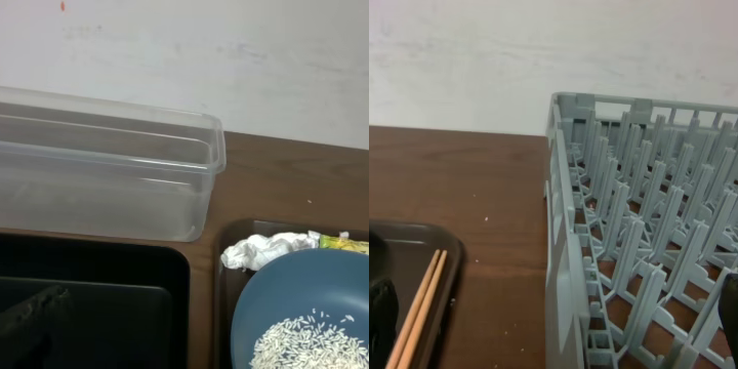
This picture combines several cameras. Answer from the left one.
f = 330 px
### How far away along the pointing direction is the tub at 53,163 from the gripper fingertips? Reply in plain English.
Measured along the approach axis, the fingertips are short of the tub at 53,163 by 7.8 in.

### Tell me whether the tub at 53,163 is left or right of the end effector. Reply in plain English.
The tub at 53,163 is positioned to the gripper's left.

